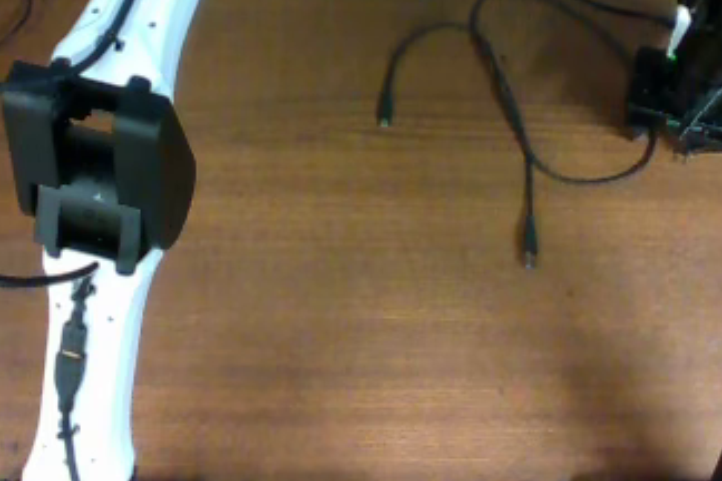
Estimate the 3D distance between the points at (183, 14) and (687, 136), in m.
0.47
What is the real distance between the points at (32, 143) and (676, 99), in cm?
52.1
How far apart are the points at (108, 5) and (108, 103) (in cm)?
5.6
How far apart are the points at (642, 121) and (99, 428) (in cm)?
50.7
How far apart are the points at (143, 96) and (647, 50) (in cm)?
49.6
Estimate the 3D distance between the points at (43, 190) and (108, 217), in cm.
4.2
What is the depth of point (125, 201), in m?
0.58
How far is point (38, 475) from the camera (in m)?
0.67
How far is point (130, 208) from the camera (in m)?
0.59
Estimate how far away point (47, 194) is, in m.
0.60
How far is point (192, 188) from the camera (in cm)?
64.4
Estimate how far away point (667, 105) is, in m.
0.85
